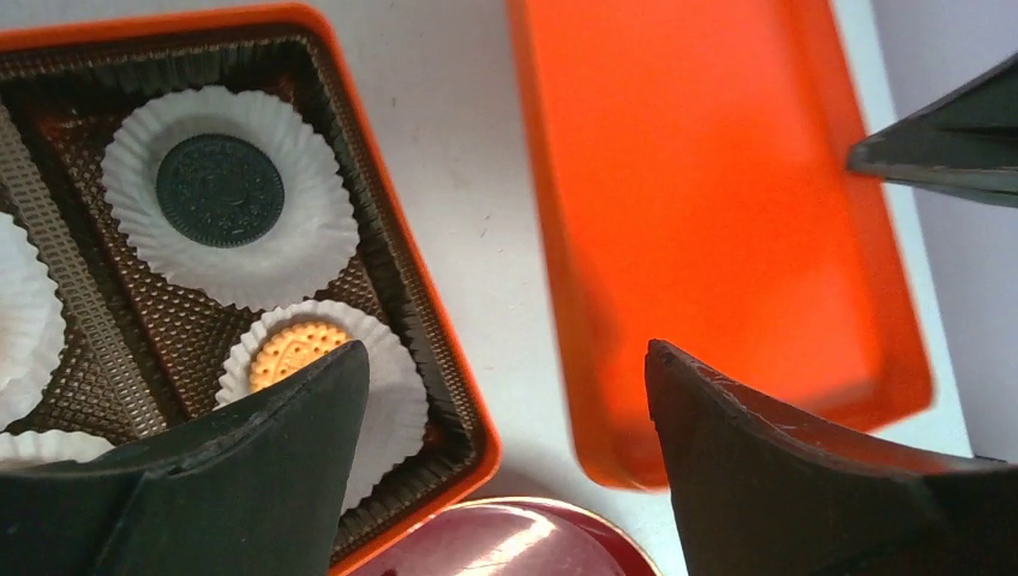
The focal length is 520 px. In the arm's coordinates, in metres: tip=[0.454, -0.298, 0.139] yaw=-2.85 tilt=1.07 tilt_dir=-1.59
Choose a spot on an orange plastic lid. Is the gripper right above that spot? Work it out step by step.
Orange plastic lid: pixel (719, 239)
Where the gripper would land: (399, 350)
Gap right in the picture ≈ 0.112 m
Gap up in the picture ≈ 0.047 m
Picture right, in the arm's axes = (cos(yaw), sin(yaw)) = (cos(-2.85), sin(-2.85)) = (-0.958, -0.287)
Picture up, in the arm's axes = (-sin(yaw), cos(yaw)) = (0.287, -0.958)
Move = gap right * picture right + gap up * picture up = 0.112 * (-0.958, -0.287) + 0.047 * (0.287, -0.958) = (-0.094, -0.077) m
Target = tip + move = (0.454, -0.298) + (-0.094, -0.077) = (0.360, -0.375) m
Distance to move = sqrt((-0.094)^2 + (-0.077)^2) = 0.122 m
Lined up (within 0.02 m)? 0.122 >= 0.02, so no
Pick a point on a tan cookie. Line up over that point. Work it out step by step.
Tan cookie: pixel (309, 339)
Where the gripper would land: (399, 350)
Gap right in the picture ≈ -0.039 m
Gap up in the picture ≈ 0.005 m
Picture right, in the arm's axes = (cos(yaw), sin(yaw)) = (cos(-2.85), sin(-2.85)) = (-0.958, -0.287)
Picture up, in the arm's axes = (-sin(yaw), cos(yaw)) = (0.287, -0.958)
Move = gap right * picture right + gap up * picture up = -0.039 * (-0.958, -0.287) + 0.005 * (0.287, -0.958) = (0.039, 0.006) m
Target = tip + move = (0.454, -0.298) + (0.039, 0.006) = (0.493, -0.292) m
Distance to move = sqrt(0.039^2 + 0.006^2) = 0.039 m
Lined up already (within 0.02 m)? 0.039 >= 0.02, so no
